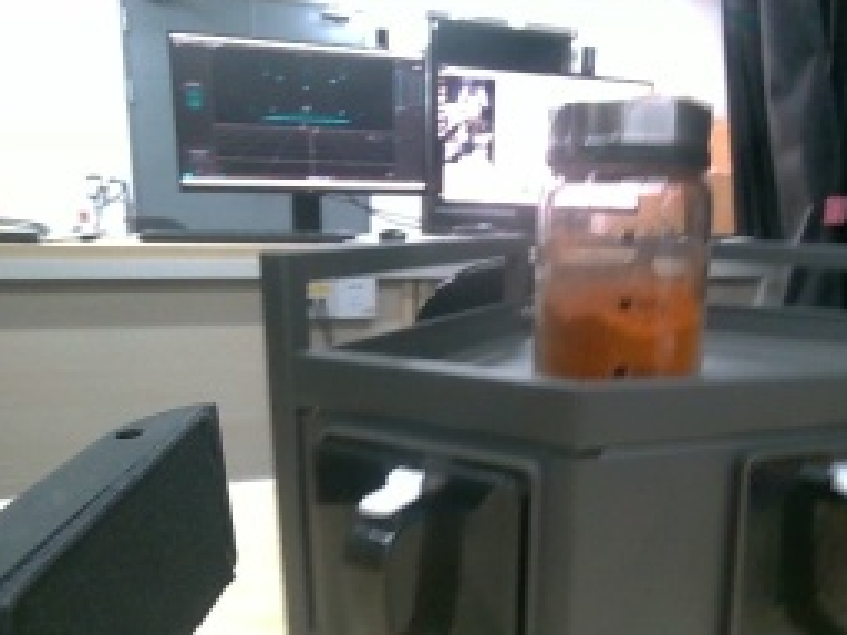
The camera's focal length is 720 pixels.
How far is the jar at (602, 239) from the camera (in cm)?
24.1
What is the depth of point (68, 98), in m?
3.325
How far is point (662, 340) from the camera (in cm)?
23.6
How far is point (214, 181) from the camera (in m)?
1.746
